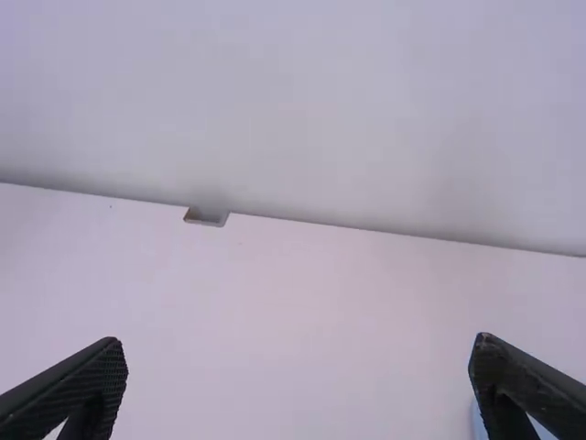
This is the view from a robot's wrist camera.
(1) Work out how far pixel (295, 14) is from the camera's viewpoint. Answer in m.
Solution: 0.35 meters
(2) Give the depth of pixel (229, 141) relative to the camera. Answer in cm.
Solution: 48 centimeters
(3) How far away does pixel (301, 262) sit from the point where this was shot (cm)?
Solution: 48 centimeters
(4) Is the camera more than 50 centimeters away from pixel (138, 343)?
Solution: no
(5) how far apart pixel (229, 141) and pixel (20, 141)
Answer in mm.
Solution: 355 millimeters
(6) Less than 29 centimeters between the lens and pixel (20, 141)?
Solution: no
